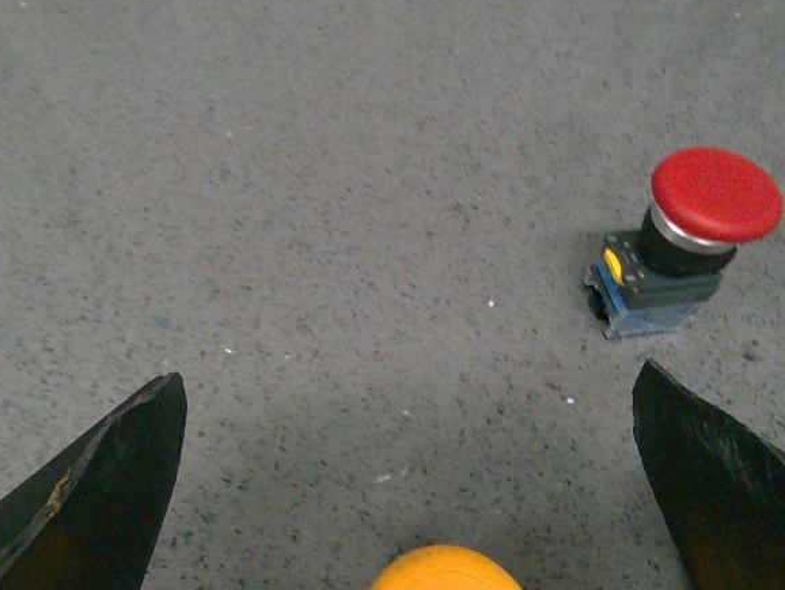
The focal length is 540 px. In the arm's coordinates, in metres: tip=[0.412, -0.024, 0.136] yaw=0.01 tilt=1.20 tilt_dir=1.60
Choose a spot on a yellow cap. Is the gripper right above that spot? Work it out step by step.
Yellow cap: pixel (446, 571)
Where the gripper would land: (387, 522)
Offset right in the picture ~ 0.009 m
Offset up in the picture ~ -0.027 m
Picture right, in the arm's axes = (cos(yaw), sin(yaw)) = (cos(0.01), sin(0.01)) = (1.000, 0.010)
Picture up, in the arm's axes = (-sin(yaw), cos(yaw)) = (-0.010, 1.000)
Move = offset right * picture right + offset up * picture up = 0.009 * (1.000, 0.010) + (-0.027) * (-0.010, 1.000) = (0.009, -0.027) m
Goal = tip + move = (0.412, -0.024) + (0.009, -0.027) = (0.421, -0.051) m
Distance to move = sqrt(0.009**2 + (-0.027)**2) = 0.028 m
Lined up (within 0.02 m)? 0.028 >= 0.02, so no
